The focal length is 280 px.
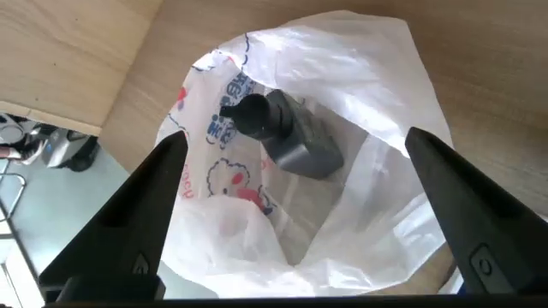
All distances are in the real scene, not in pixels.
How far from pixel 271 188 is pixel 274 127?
5.14 inches

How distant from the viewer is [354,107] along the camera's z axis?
0.223 m

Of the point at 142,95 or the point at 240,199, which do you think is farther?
the point at 142,95

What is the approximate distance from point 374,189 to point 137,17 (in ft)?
1.617

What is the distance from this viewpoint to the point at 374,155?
25.9 centimetres

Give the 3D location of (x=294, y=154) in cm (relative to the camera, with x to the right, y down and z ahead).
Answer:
(1.8, 0.3, 20.8)

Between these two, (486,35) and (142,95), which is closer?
(486,35)

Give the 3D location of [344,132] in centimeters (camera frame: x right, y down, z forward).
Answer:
(7.6, -1.9, 28.8)

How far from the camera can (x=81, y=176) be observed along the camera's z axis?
5.830 ft

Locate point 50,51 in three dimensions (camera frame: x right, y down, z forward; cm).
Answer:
(-34.3, -15.4, 43.4)

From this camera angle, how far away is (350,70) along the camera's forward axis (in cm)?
23.4

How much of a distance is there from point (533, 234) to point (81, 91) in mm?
594

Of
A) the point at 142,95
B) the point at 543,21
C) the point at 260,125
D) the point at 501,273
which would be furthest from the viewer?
the point at 142,95

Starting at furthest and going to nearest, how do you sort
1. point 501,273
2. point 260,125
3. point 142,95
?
1. point 142,95
2. point 260,125
3. point 501,273

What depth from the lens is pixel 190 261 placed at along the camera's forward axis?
26.1 centimetres

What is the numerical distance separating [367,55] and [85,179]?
1973 mm

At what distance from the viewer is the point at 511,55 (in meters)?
0.239

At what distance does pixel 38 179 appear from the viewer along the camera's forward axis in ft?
6.687

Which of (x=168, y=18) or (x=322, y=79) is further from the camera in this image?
(x=168, y=18)

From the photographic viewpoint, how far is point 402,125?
0.211 metres

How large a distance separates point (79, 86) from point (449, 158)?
1.857 ft

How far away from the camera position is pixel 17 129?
58.45 inches

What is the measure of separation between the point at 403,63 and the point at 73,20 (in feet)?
1.585
